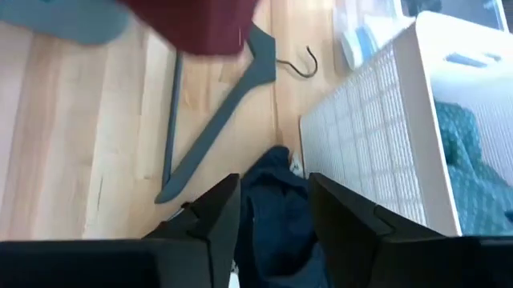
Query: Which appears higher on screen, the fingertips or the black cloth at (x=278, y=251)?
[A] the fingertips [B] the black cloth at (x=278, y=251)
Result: A
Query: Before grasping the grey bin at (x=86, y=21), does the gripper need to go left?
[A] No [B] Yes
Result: B
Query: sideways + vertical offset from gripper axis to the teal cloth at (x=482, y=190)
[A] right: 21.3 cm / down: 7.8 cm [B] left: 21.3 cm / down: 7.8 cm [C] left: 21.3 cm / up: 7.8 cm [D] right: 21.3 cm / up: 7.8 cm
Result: A
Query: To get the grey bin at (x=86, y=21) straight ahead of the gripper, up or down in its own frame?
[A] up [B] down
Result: A
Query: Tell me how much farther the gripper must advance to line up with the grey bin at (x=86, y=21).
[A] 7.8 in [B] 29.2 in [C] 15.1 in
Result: A
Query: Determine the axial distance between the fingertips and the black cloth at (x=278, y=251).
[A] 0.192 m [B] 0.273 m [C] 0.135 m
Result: C
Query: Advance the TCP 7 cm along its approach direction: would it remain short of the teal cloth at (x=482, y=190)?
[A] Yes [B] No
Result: A
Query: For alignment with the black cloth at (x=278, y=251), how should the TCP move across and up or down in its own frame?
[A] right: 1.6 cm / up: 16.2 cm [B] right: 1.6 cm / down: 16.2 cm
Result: B
